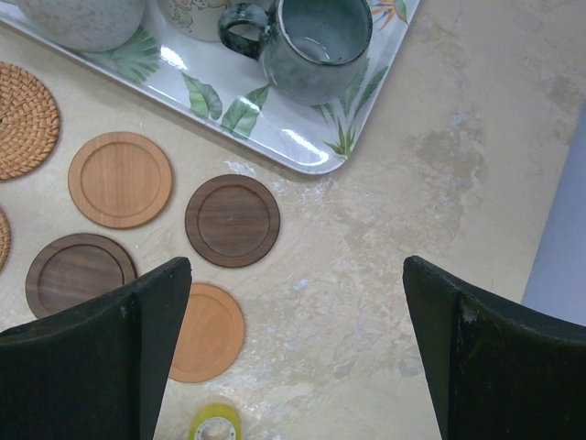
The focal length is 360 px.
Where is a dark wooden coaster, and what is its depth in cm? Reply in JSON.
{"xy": [233, 217], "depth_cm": 34.6}
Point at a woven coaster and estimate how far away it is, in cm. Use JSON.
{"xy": [29, 114], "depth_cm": 31.7}
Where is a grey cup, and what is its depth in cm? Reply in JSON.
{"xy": [309, 61], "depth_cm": 28.2}
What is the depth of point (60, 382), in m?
0.069
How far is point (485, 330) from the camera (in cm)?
8.4
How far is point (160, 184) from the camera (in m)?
0.334
